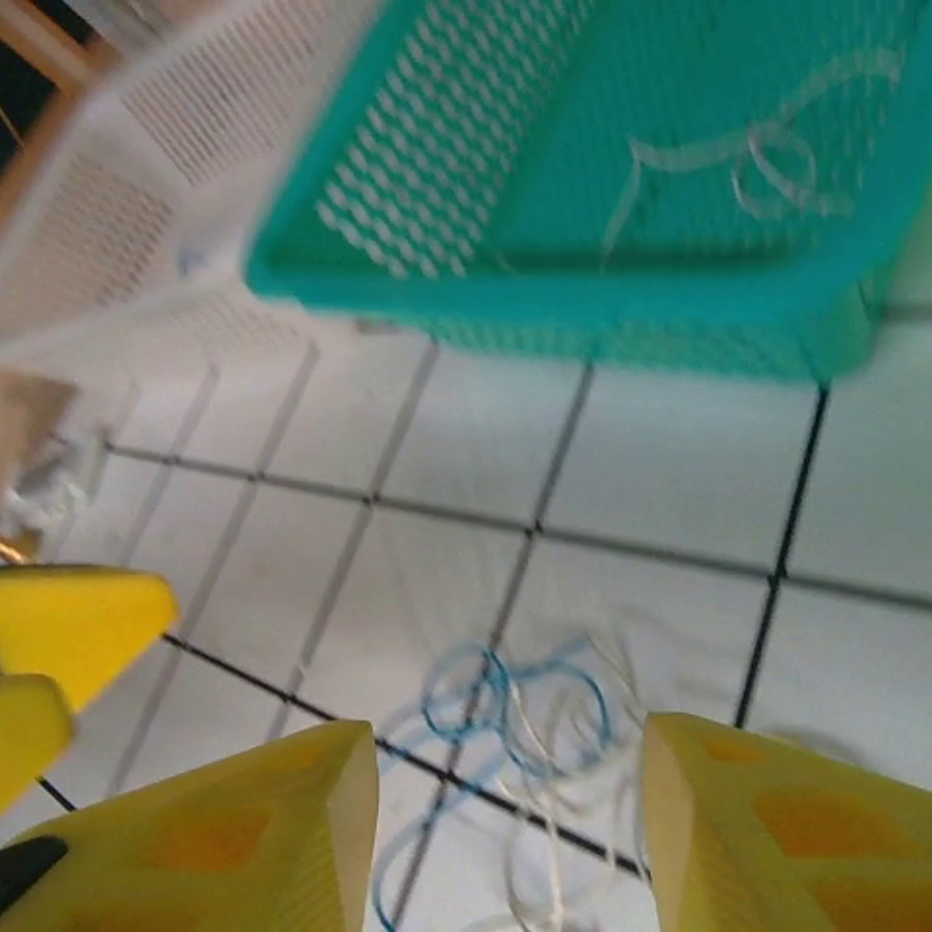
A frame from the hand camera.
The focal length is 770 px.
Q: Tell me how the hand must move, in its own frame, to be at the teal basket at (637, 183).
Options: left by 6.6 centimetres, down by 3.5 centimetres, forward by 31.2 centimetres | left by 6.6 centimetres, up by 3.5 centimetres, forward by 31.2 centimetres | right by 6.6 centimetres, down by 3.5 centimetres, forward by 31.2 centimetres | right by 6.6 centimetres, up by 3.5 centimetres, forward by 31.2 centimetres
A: right by 6.6 centimetres, up by 3.5 centimetres, forward by 31.2 centimetres
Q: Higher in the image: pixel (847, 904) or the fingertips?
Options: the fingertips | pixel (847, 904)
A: the fingertips
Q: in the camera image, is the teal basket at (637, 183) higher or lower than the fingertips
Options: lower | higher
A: higher
